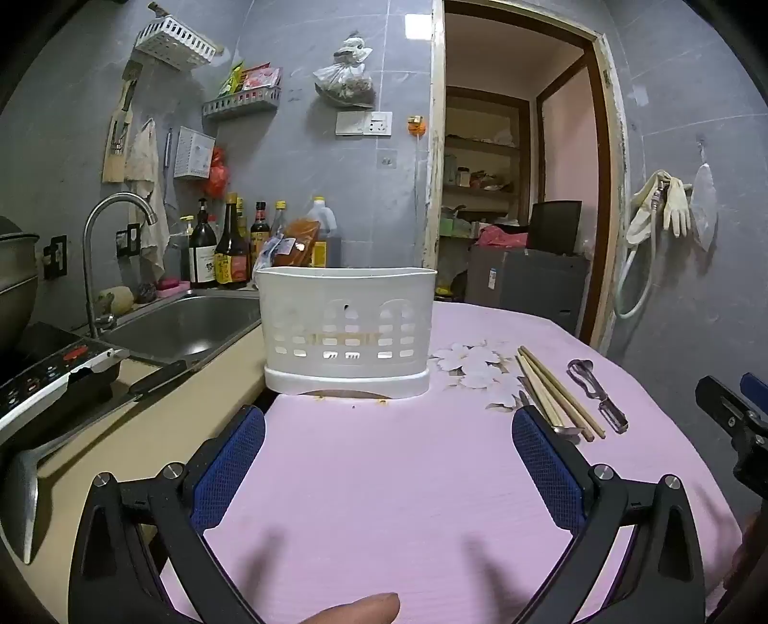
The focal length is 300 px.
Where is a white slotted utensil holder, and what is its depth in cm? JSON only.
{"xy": [346, 331], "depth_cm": 28.3}
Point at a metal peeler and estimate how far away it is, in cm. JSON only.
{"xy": [598, 394], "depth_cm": 30.0}
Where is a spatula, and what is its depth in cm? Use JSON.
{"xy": [159, 377], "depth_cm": 24.4}
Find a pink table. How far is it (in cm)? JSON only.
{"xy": [384, 480], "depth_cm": 19.3}
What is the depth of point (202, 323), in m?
0.676
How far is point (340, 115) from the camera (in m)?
0.747
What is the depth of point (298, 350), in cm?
29.1
